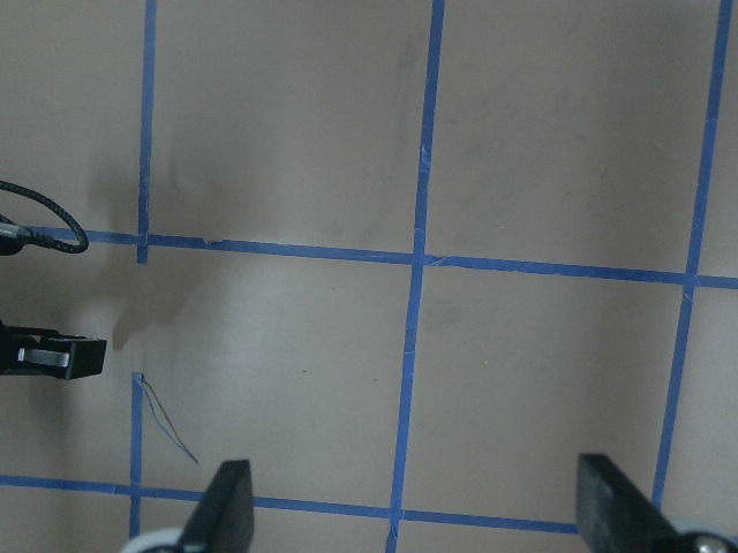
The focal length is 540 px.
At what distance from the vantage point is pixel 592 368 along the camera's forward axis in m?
0.48

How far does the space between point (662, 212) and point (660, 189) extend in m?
0.02

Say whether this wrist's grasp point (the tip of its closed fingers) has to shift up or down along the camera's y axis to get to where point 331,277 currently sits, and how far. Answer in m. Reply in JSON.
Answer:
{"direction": "up", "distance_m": 0.057}

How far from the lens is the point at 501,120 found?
45.7cm

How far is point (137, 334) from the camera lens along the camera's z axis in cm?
49.0

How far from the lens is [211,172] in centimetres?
47.0

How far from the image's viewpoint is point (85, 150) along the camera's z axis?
0.47 metres

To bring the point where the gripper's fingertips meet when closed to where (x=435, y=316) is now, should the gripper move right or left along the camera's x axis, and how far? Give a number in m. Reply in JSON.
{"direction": "right", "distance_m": 0.045}

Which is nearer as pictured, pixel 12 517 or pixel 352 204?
pixel 352 204

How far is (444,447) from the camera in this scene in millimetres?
494

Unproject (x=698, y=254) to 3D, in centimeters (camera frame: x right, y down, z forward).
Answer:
(28.4, -2.0, 46.5)

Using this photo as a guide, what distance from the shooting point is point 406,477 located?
0.50 metres

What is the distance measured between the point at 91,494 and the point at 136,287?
0.21m

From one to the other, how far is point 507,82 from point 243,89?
225 millimetres

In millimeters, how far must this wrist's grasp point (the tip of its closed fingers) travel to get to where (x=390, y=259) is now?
323

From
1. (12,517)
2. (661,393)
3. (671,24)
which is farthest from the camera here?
(12,517)

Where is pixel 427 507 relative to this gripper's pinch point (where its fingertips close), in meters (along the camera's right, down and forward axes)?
(0.040, 0.158, 0.341)

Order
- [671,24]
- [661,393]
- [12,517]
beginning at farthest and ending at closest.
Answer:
[12,517]
[661,393]
[671,24]

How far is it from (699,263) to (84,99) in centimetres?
55.4

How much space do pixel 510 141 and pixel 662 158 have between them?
0.13 m

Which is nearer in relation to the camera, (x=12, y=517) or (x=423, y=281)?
(x=423, y=281)

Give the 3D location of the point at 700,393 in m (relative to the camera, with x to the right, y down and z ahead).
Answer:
(0.296, 0.105, 0.480)

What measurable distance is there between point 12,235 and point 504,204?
0.38m

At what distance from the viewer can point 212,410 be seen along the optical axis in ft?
1.63

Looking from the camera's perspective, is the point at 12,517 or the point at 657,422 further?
the point at 12,517

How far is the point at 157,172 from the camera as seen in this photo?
0.47 metres

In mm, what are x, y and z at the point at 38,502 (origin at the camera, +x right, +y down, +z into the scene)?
(-321, 218, 513)
